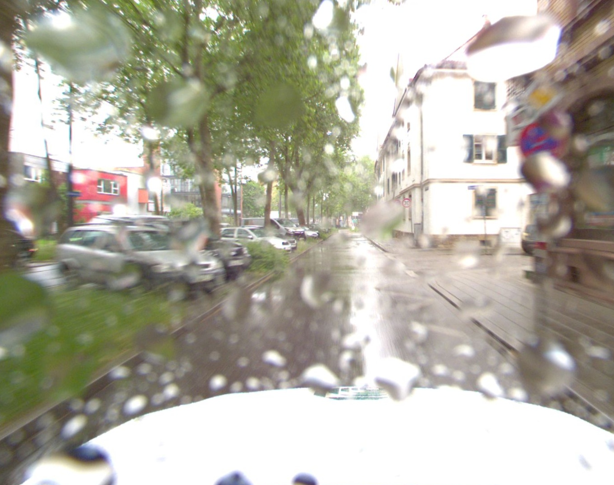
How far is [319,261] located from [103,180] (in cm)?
3980

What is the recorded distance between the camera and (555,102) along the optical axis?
533cm

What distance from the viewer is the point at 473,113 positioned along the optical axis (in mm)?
5713

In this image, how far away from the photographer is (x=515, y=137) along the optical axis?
5551mm

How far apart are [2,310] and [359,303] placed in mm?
5414

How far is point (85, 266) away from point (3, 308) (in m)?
3.62

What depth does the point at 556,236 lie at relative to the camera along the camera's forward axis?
8534mm

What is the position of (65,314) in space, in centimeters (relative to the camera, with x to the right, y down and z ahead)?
(-290, 85, 565)

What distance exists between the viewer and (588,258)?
7.42 meters

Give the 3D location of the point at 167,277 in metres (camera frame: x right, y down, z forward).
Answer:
(-2.52, 0.61, 8.33)

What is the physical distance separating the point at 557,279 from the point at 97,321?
8.15m

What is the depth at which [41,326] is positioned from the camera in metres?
5.44

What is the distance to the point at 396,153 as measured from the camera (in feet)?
131

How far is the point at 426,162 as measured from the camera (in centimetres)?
2459

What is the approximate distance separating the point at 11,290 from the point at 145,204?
55.6 m

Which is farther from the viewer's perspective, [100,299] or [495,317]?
[100,299]

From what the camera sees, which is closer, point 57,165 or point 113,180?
point 57,165

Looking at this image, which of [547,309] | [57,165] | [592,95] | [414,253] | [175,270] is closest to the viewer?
[592,95]

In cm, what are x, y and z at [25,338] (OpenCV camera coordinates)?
(-303, 102, 511)

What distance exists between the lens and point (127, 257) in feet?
29.3

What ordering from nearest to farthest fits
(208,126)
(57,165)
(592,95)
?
(592,95)
(208,126)
(57,165)

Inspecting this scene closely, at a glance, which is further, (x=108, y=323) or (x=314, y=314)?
(x=314, y=314)

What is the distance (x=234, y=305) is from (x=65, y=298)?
273 centimetres
